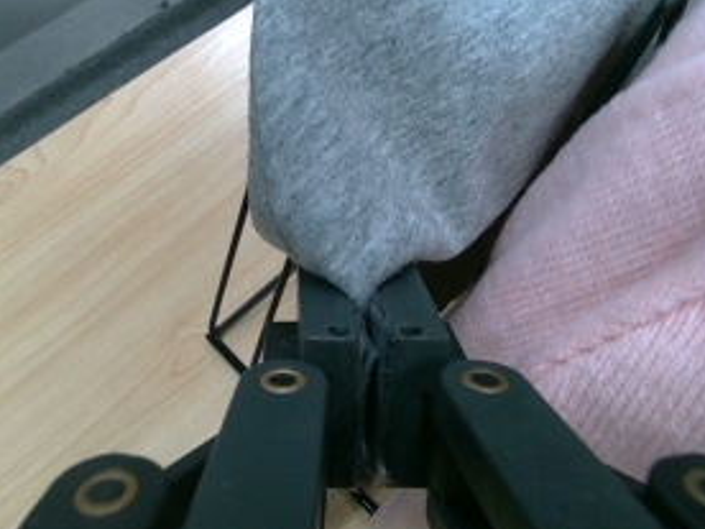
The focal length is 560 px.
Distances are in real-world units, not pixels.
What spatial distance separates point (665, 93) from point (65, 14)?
1.552 m

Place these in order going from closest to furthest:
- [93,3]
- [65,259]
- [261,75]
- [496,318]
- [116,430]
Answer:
[261,75] → [496,318] → [116,430] → [65,259] → [93,3]

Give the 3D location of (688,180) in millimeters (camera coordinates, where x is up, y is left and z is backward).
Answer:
(14, -55, -98)

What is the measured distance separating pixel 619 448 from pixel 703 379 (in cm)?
1.7

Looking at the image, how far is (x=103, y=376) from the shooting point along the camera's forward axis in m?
0.255

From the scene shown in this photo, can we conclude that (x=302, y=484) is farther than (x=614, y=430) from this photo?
No

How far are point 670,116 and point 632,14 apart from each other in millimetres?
19

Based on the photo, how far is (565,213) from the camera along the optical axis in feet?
0.367

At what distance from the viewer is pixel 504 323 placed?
11.8 cm

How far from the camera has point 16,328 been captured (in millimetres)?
267

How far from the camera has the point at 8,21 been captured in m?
1.299

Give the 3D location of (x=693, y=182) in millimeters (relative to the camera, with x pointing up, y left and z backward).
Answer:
(14, -56, -97)

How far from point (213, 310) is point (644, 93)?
0.651 feet

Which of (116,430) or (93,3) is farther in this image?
(93,3)

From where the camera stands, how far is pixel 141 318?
0.889 ft

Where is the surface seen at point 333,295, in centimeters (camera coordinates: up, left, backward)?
(-0.5, 0.4, -9.4)

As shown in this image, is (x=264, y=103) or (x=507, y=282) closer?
(x=264, y=103)

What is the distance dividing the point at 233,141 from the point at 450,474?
11.42 inches

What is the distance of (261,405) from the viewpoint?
0.066 metres

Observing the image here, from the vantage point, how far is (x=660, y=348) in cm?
9.6

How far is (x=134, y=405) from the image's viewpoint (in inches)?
9.79

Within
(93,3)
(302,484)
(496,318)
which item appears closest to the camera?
(302,484)
